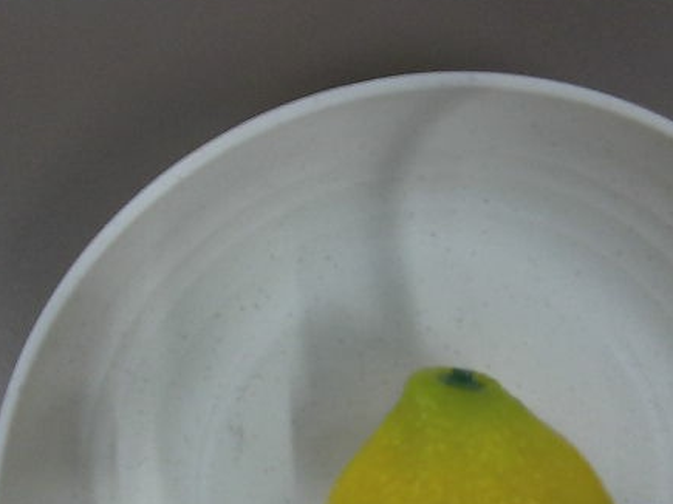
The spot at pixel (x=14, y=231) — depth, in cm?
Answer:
~16.9 centimeters
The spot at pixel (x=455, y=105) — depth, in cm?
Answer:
~14.7 centimeters
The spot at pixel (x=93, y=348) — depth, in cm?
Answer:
~15.6 centimeters
